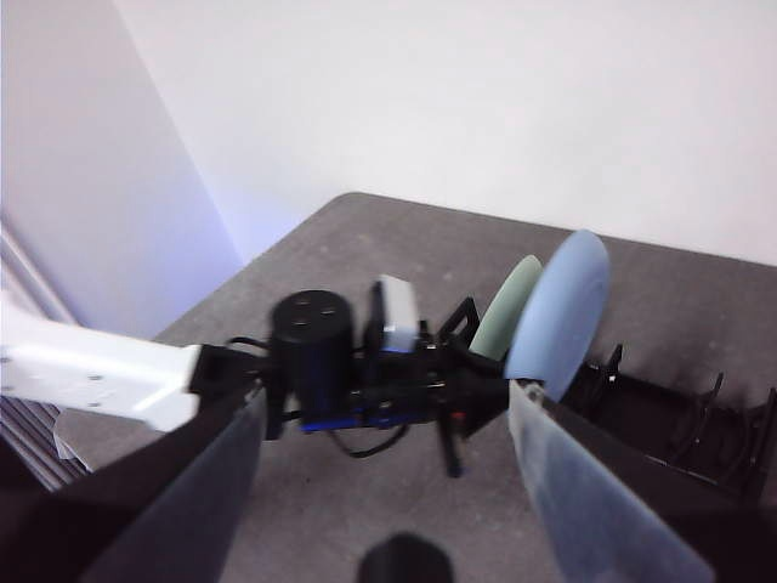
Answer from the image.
- L/R offset to the blue plate at (565, 306): Right 13.4 cm
- depth reading for the blue plate at (565, 306): 43.6 cm
